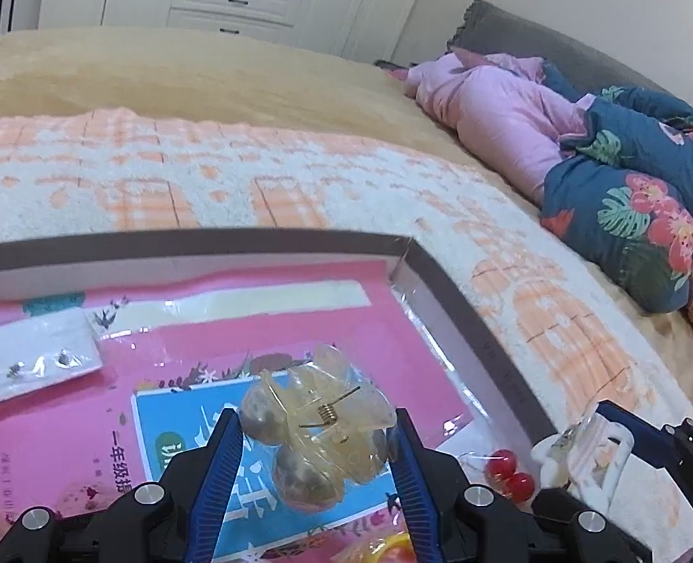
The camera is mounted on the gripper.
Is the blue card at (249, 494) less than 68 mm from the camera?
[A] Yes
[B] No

[B]

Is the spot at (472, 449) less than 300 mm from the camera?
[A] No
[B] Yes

[B]

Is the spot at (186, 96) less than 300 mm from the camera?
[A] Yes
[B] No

[B]

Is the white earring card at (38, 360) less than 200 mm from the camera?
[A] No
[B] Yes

[B]

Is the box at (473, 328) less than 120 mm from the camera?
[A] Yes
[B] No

[B]

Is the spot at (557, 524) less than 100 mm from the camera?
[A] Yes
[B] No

[A]

